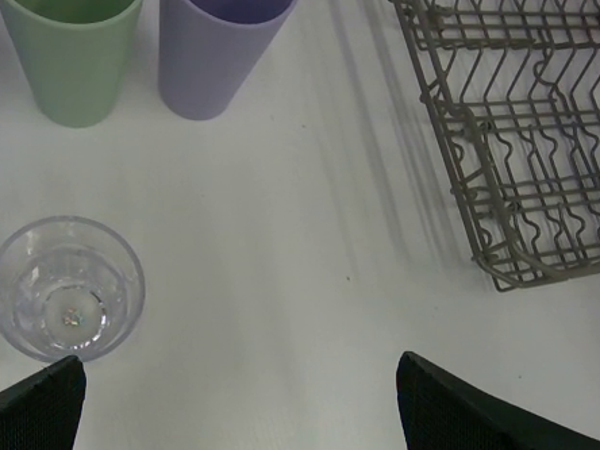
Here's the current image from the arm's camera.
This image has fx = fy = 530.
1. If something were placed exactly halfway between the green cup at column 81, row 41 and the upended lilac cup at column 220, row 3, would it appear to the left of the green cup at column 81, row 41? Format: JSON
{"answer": "no"}
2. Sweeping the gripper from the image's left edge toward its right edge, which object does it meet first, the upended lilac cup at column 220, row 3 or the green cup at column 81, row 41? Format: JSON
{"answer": "the green cup"}
